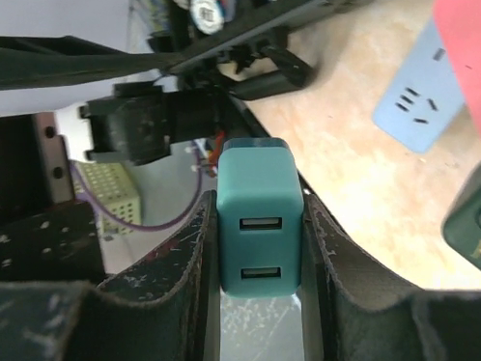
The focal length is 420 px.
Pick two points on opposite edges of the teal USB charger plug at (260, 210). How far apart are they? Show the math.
Physical size: about 5.4 cm
Opposite edges: (260, 138), (260, 296)
Size in the image = 296 - 138 = 158 px
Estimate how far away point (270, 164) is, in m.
0.137
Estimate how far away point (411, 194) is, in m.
0.315
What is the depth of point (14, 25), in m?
0.621
